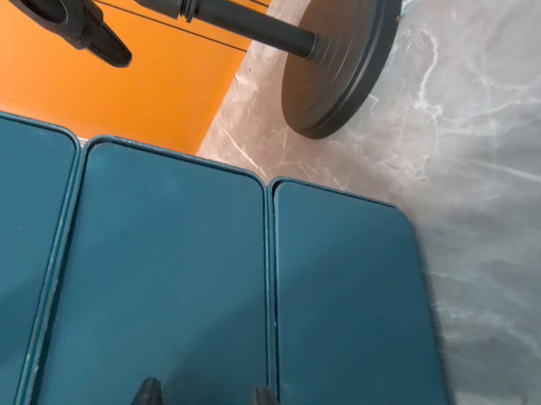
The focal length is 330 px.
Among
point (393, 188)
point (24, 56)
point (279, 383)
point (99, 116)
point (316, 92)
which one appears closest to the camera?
point (279, 383)

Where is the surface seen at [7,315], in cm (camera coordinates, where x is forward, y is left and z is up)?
(8.2, 7.5, -3.1)

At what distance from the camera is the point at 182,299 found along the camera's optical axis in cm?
10.6

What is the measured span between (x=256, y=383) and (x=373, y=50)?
0.19 m

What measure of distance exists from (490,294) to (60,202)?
0.16 meters

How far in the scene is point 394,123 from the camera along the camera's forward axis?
0.20 meters

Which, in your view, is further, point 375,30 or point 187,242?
point 375,30

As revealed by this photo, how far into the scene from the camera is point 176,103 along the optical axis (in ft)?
1.99

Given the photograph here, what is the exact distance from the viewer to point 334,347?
12.6cm

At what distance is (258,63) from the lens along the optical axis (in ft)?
1.42

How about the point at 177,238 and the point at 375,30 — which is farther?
the point at 375,30

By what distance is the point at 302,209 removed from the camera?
14.4cm

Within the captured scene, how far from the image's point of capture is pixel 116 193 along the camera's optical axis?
0.11 metres

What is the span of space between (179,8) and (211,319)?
18.8 centimetres

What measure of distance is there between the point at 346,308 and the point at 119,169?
0.326ft

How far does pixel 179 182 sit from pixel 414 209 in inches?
4.63

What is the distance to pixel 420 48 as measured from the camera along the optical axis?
197 mm

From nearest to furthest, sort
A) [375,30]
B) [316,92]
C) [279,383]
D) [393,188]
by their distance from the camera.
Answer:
[279,383]
[393,188]
[375,30]
[316,92]

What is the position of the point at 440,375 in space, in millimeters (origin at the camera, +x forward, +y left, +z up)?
(144, -65, -64)

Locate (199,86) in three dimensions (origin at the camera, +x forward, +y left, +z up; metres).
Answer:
(0.577, 0.129, 0.190)

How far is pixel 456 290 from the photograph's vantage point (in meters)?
0.15

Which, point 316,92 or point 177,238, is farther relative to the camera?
point 316,92

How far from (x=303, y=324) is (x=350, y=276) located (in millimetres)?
30
